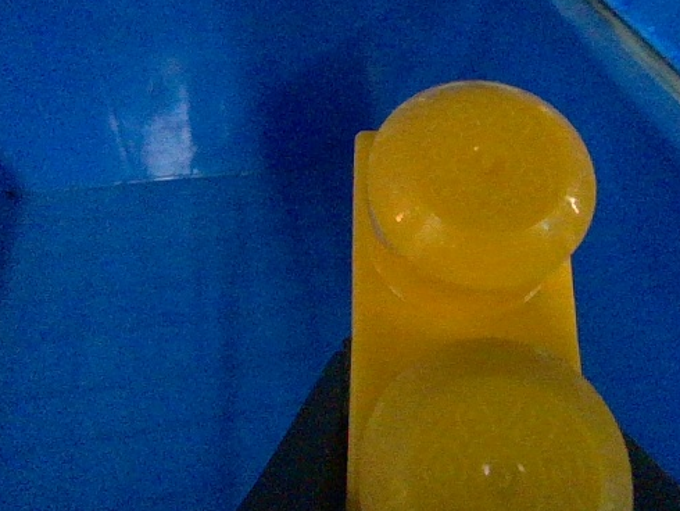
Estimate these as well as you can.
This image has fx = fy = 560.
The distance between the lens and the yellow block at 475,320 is 72 millimetres.
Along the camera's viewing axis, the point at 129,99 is 357 millimetres out.
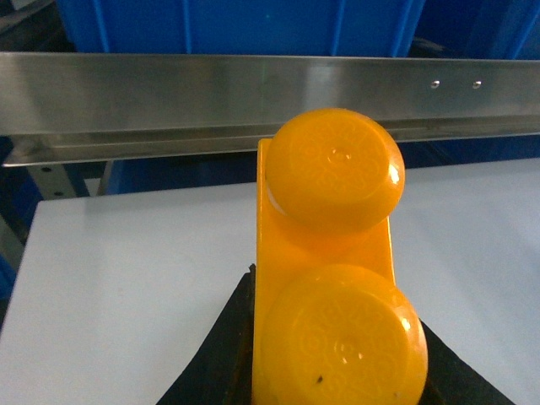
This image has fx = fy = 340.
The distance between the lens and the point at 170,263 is 360 millimetres.
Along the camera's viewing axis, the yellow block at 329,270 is 63 millimetres out.
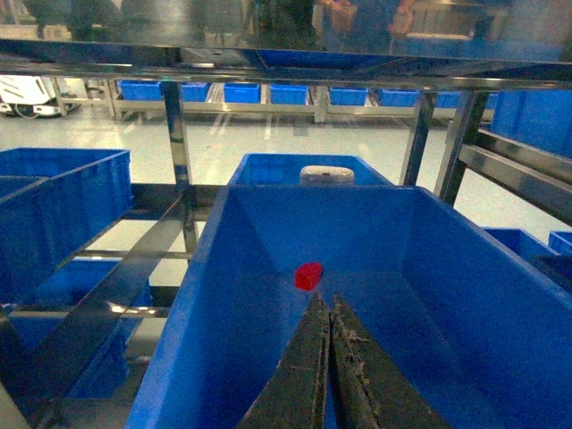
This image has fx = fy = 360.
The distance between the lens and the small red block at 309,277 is 617 millimetres.
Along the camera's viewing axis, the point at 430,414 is 61 millimetres out.
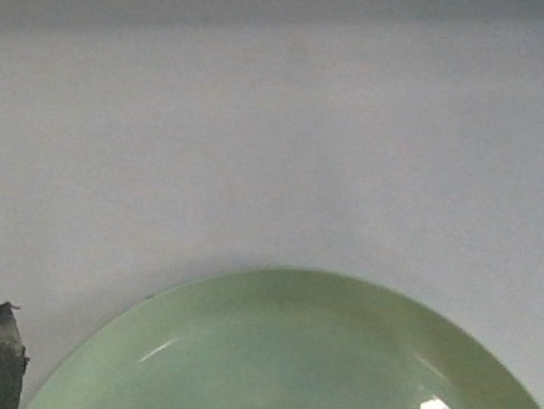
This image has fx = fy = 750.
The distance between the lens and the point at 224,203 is 288 millimetres.
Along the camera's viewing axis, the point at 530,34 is 378 millimetres out.
